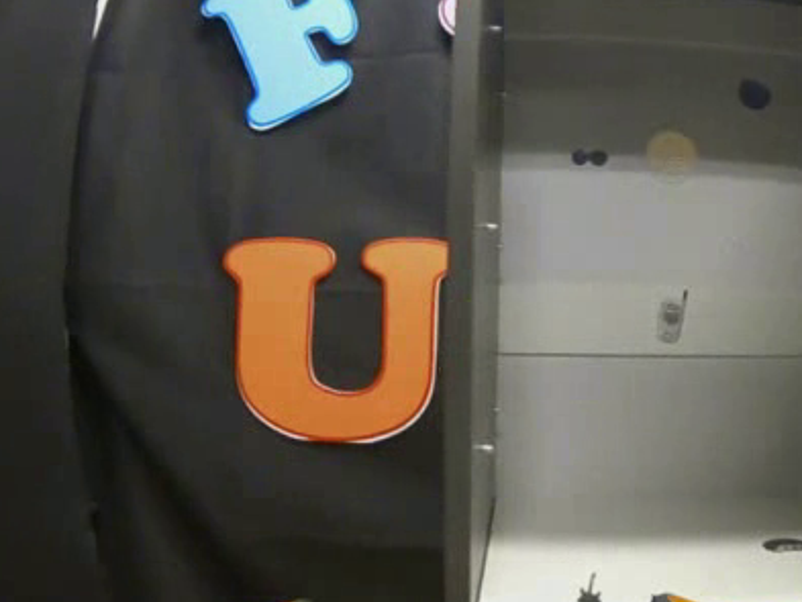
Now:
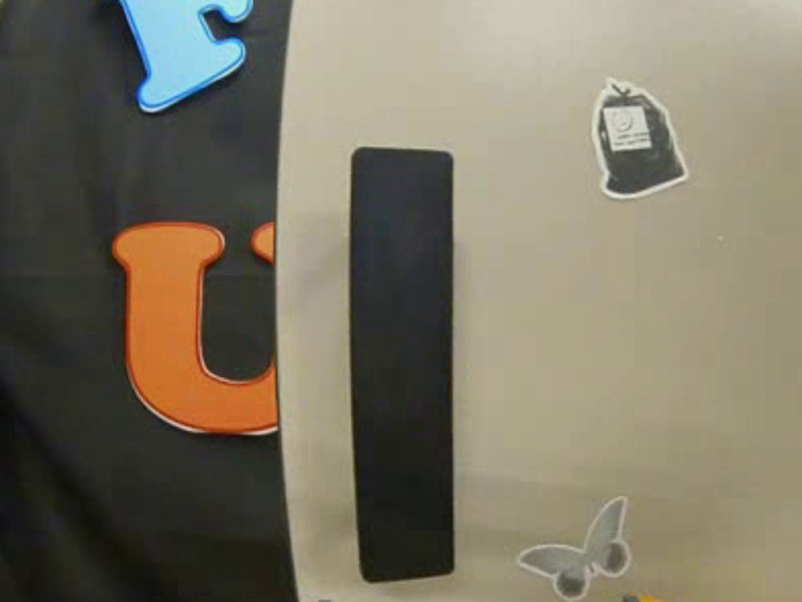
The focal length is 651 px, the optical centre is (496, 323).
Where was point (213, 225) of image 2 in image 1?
[324, 241]
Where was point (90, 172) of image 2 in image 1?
[200, 187]
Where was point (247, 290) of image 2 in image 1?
[357, 305]
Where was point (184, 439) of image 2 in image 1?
[292, 447]
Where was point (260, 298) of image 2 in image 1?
[369, 313]
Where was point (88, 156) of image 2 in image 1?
[198, 171]
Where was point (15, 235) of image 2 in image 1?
[123, 246]
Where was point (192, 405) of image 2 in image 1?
[301, 414]
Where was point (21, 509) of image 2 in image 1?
[119, 510]
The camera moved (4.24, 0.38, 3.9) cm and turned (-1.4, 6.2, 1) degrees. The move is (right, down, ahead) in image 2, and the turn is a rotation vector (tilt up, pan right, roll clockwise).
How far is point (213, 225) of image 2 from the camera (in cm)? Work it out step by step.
In image 1: (324, 241)
Lens distortion: too large to triangulate
Estimated depth ≈ 74.8 cm
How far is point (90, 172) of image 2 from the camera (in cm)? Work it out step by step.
In image 1: (200, 187)
Lens distortion: too large to triangulate
Estimated depth ≈ 73.0 cm
